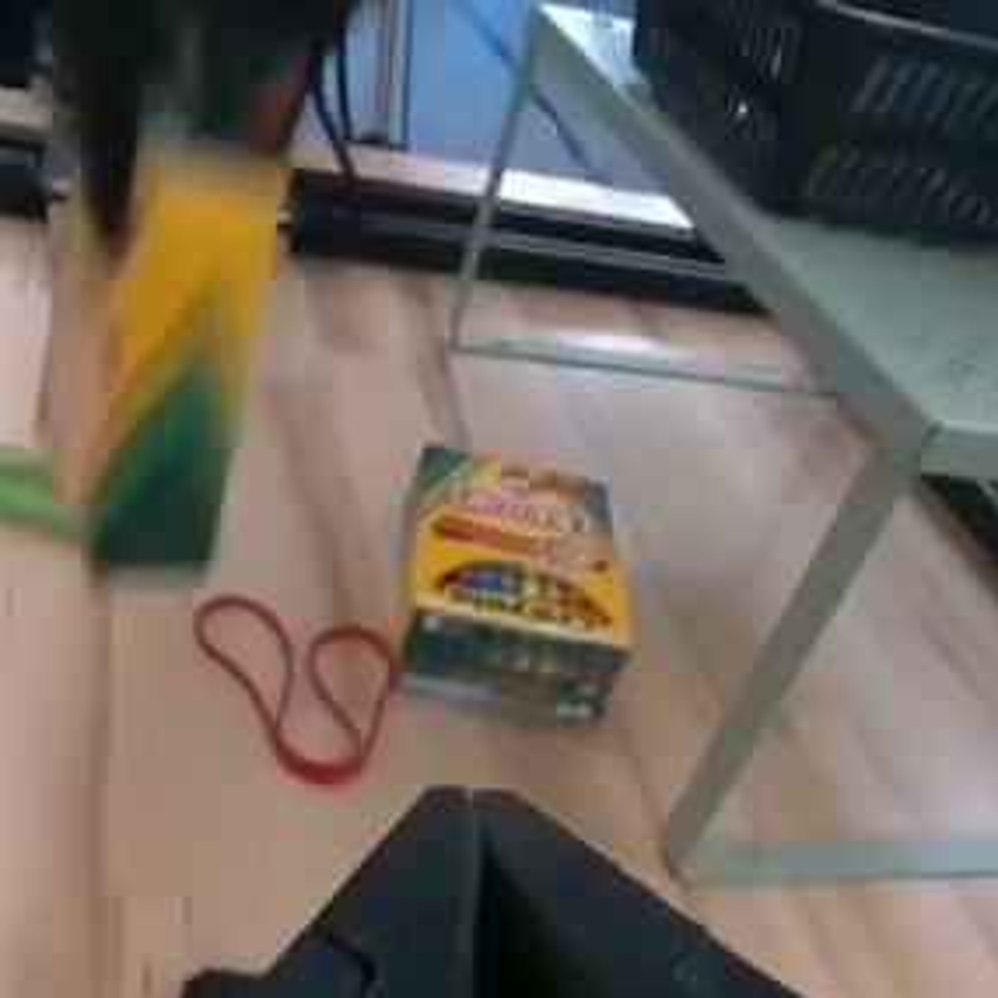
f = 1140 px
Exceeds 0.045 meters in width: the box at (516, 597)? Write 1 for yes and 0 for no.
Answer: 1
Report the depth value at the box at (516, 597).
Answer: about 0.373 meters
